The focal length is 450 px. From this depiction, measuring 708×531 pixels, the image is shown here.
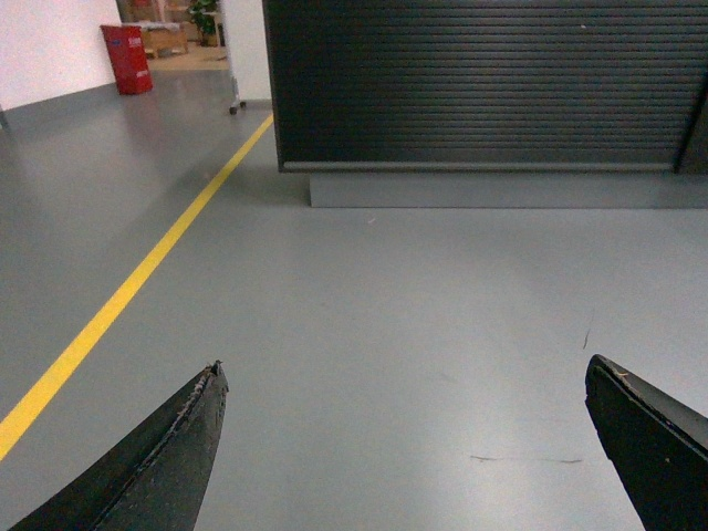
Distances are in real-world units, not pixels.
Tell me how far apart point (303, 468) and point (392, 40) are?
1162mm

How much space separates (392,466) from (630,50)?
1.352 m

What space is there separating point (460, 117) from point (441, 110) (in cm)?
6.5

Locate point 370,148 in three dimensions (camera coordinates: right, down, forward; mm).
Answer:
(18, -404, 1432)

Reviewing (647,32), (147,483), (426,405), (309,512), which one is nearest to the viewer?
(147,483)

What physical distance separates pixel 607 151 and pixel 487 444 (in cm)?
114.1

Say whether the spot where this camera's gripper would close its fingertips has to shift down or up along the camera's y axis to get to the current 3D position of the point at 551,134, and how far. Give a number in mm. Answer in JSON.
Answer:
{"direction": "up", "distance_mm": 468}

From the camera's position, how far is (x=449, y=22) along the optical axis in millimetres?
1254

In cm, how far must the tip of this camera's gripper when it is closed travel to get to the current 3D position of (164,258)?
130.8

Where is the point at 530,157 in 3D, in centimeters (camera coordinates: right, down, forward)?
(54.6, -38.0, 144.2)

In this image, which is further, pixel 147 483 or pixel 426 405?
pixel 426 405

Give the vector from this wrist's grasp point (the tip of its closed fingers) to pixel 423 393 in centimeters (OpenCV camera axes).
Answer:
(10.3, 20.7, 73.7)

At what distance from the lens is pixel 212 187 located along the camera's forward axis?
5.782ft

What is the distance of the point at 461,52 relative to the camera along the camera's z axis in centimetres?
129.2

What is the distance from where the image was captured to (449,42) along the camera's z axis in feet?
4.198

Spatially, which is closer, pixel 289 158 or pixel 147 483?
pixel 147 483

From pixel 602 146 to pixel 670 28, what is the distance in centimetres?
35.5

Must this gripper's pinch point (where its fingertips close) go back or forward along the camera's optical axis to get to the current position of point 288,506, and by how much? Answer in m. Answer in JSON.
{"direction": "forward", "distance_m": 0.547}

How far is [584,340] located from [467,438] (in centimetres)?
40.2

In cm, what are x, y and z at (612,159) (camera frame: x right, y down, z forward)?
(82.2, -37.5, 144.6)

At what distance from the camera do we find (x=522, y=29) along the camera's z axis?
4.139 feet

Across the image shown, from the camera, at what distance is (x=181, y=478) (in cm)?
8.0

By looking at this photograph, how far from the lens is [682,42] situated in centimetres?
127.5

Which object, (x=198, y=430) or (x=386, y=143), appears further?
(x=386, y=143)

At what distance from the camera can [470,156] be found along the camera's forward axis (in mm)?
1443

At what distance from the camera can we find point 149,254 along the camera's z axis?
1279 millimetres

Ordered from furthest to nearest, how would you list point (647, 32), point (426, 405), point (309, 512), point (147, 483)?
point (647, 32) > point (426, 405) > point (309, 512) > point (147, 483)
